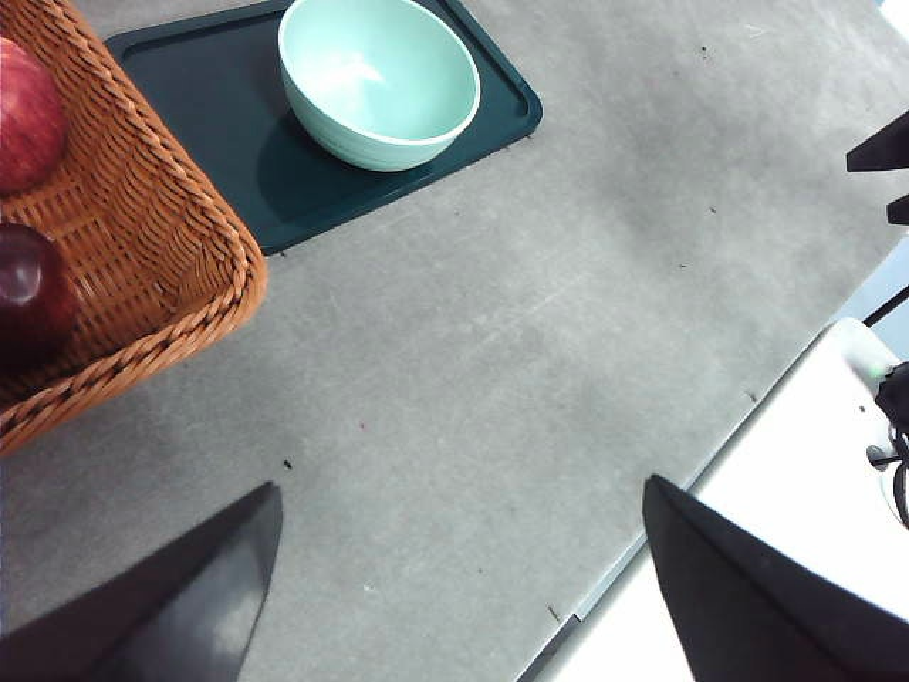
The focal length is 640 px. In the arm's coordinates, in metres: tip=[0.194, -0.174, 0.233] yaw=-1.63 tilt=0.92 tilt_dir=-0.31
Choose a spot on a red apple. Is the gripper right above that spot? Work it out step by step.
Red apple: pixel (33, 120)
Where the gripper would land: (326, 627)
Error right in the picture ≈ -0.158 m
Error up in the picture ≈ 0.191 m
Picture right, in the arm's axes = (cos(yaw), sin(yaw)) = (cos(-1.63), sin(-1.63)) = (-0.059, -0.998)
Picture up, in the arm's axes = (-sin(yaw), cos(yaw)) = (0.998, -0.059)
Move = error right × picture right + error up × picture up = -0.158 × (-0.059, -0.998) + 0.191 × (0.998, -0.059) = (0.200, 0.146) m
Target = tip + move = (0.194, -0.174) + (0.200, 0.146) = (0.394, -0.028) m
Distance to move = √(0.200² + 0.146²) = 0.248 m
Lined up (within 0.02 m)? 0.248 ≥ 0.02, so no
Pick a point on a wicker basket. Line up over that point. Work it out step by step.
Wicker basket: pixel (168, 266)
Where the gripper would land: (326, 627)
Error right in the picture ≈ -0.099 m
Error up in the picture ≈ 0.158 m
Picture right, in the arm's axes = (cos(yaw), sin(yaw)) = (cos(-1.63), sin(-1.63)) = (-0.059, -0.998)
Picture up, in the arm's axes = (-sin(yaw), cos(yaw)) = (0.998, -0.059)
Move = error right × picture right + error up × picture up = -0.099 × (-0.059, -0.998) + 0.158 × (0.998, -0.059) = (0.164, 0.089) m
Target = tip + move = (0.194, -0.174) + (0.164, 0.089) = (0.358, -0.085) m
Distance to move = √(0.164² + 0.089²) = 0.187 m
Lined up to begin with (within 0.02 m)? 0.187 ≥ 0.02, so no
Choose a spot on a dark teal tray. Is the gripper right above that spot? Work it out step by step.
Dark teal tray: pixel (206, 70)
Where the gripper would land: (326, 627)
Error right in the picture ≈ -0.109 m
Error up in the picture ≈ 0.311 m
Picture right, in the arm's axes = (cos(yaw), sin(yaw)) = (cos(-1.63), sin(-1.63)) = (-0.059, -0.998)
Picture up, in the arm's axes = (-sin(yaw), cos(yaw)) = (0.998, -0.059)
Move = error right × picture right + error up × picture up = -0.109 × (-0.059, -0.998) + 0.311 × (0.998, -0.059) = (0.317, 0.090) m
Target = tip + move = (0.194, -0.174) + (0.317, 0.090) = (0.511, -0.084) m
Distance to move = √(0.317² + 0.090²) = 0.330 m
Lined up (within 0.02 m)? 0.330 ≥ 0.02, so no
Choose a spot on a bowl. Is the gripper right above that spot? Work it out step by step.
Bowl: pixel (379, 77)
Where the gripper would land: (326, 627)
Error right in the picture ≈ -0.003 m
Error up in the picture ≈ 0.339 m
Picture right, in the arm's axes = (cos(yaw), sin(yaw)) = (cos(-1.63), sin(-1.63)) = (-0.059, -0.998)
Picture up, in the arm's axes = (-sin(yaw), cos(yaw)) = (0.998, -0.059)
Move = error right × picture right + error up × picture up = -0.003 × (-0.059, -0.998) + 0.339 × (0.998, -0.059) = (0.338, -0.017) m
Target = tip + move = (0.194, -0.174) + (0.338, -0.017) = (0.532, -0.191) m
Distance to move = √(0.338² + (-0.017)²) = 0.338 m
Lined up (within 0.02 m)? 0.338 ≥ 0.02, so no
